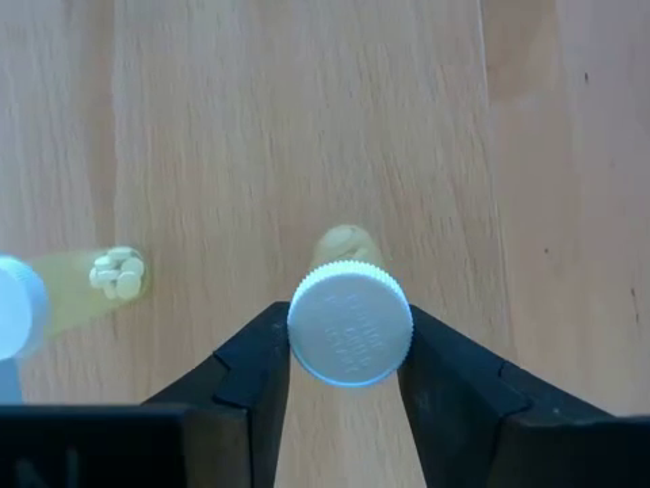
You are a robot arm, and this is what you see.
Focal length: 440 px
How wide is the white cap at (350, 313), so I know how far to open the claw?
(A) 0.026 m (B) 0.043 m
A
what is distance between the pale yellow bottle at (19, 300) and the white cap at (350, 313)
(A) 0.168 m (B) 0.047 m (C) 0.025 m (D) 0.088 m
D
Can you tell how far the pale yellow bottle at (19, 300) is from the camera?
(A) 0.081 m (B) 0.115 m (C) 0.163 m (D) 0.230 m
B
